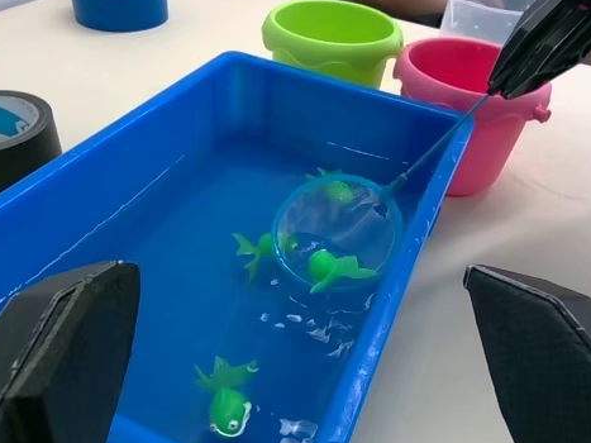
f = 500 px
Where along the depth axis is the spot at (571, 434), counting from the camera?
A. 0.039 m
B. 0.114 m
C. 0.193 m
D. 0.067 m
D. 0.067 m
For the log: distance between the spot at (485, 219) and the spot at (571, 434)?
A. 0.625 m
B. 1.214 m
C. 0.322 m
C. 0.322 m
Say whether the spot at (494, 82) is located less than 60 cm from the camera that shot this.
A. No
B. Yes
B. Yes
